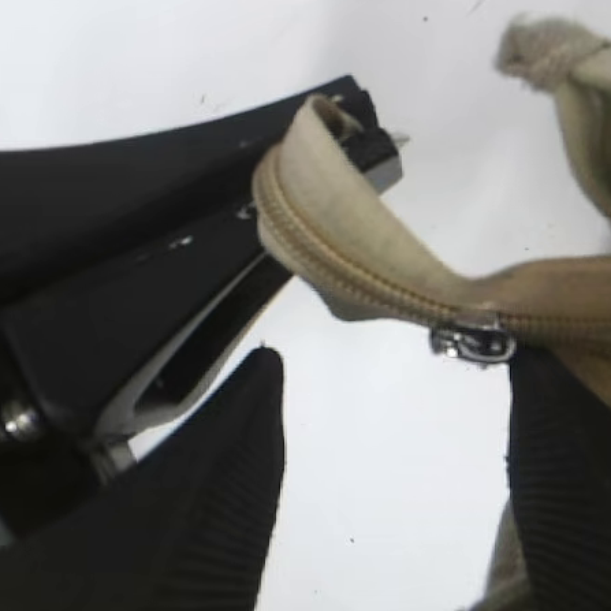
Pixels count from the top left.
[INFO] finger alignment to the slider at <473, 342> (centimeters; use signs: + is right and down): 1.2, -1.7
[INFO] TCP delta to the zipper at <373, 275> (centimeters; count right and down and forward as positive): -0.3, -2.8, -0.6
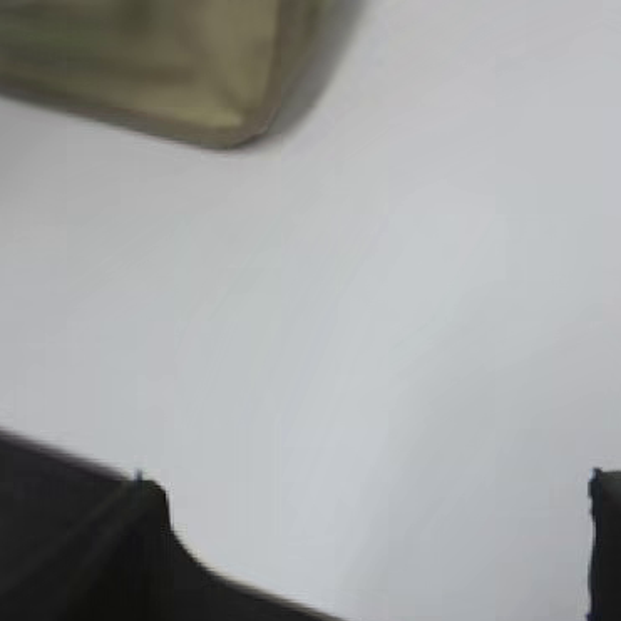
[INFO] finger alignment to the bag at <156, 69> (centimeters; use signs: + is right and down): -9.6, -4.3
